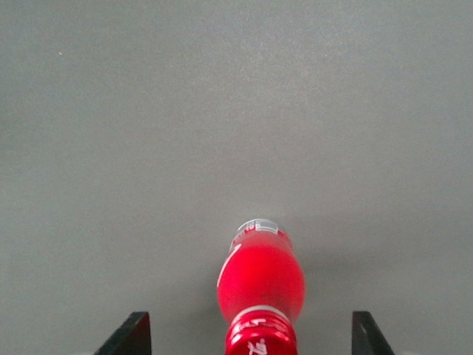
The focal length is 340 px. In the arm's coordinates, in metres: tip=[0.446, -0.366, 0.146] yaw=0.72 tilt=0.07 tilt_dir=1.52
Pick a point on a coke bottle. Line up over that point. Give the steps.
Coke bottle: pixel (259, 284)
Where the gripper would land: (247, 317)
Error right in the image: about 0.006 m
Error up in the image: about 0.012 m
Image right, in the arm's axes = (cos(yaw), sin(yaw)) = (cos(0.72), sin(0.72)) = (0.752, 0.659)
Image up, in the arm's axes = (-sin(yaw), cos(yaw)) = (-0.659, 0.752)
Move = error right * image right + error up * image up = 0.006 * (0.752, 0.659) + 0.012 * (-0.659, 0.752) = (-0.003, 0.013) m
Goal = tip + move = (0.446, -0.366) + (-0.003, 0.013) = (0.443, -0.353) m
Distance to move = sqrt((-0.003)^2 + 0.013^2) = 0.013 m
Lined up to begin with (within 0.02 m)? 0.013 < 0.02, so yes
